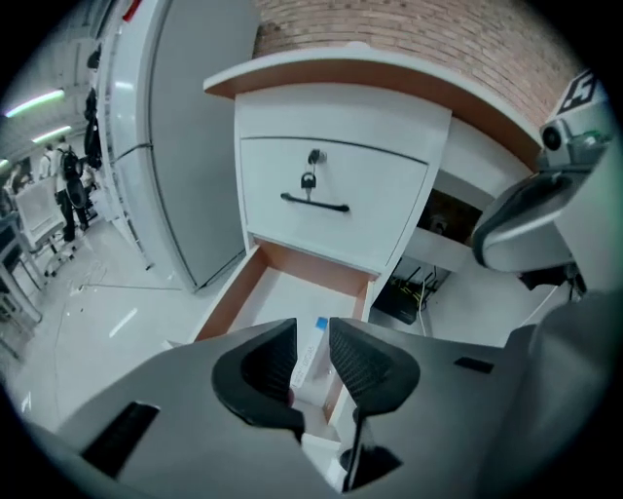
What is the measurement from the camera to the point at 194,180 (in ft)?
1.630

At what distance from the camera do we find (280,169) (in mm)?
241

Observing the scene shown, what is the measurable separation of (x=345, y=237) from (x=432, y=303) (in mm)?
803

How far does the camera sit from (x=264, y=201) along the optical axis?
289 millimetres

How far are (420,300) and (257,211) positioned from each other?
2.918 ft

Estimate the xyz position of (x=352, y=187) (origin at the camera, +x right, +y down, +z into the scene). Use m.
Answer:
(0.066, -0.096, 0.220)

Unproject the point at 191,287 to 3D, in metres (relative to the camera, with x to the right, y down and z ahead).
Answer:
(-0.629, 0.207, 0.632)

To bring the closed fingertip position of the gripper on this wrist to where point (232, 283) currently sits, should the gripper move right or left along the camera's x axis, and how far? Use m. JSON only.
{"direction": "left", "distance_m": 0.185}

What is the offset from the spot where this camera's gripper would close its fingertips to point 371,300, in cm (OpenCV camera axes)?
(11.4, 5.5, 16.7)

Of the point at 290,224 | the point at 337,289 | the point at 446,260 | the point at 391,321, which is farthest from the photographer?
the point at 391,321

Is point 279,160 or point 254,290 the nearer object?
point 279,160

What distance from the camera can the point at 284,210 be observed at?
285 millimetres

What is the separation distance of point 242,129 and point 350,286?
1.354ft

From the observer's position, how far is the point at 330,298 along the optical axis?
1.266 ft

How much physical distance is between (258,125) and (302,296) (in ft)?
1.320

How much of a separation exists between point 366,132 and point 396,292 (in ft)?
2.614

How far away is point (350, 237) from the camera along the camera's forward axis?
0.268 meters

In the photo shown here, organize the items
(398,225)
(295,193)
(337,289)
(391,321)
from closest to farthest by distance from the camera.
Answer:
(398,225), (295,193), (337,289), (391,321)

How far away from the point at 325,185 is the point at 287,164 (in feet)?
0.250

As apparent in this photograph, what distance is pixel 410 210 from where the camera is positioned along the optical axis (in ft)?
0.654

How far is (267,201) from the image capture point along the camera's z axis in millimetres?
287

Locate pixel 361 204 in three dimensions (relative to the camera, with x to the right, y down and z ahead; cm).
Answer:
(8.2, -7.1, 22.9)

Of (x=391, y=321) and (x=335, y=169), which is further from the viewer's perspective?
(x=391, y=321)

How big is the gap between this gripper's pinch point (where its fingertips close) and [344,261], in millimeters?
191

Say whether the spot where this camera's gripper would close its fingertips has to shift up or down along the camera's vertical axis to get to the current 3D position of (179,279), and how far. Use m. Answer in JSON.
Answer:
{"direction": "down", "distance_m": 0.103}

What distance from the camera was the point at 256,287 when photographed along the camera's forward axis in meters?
0.397
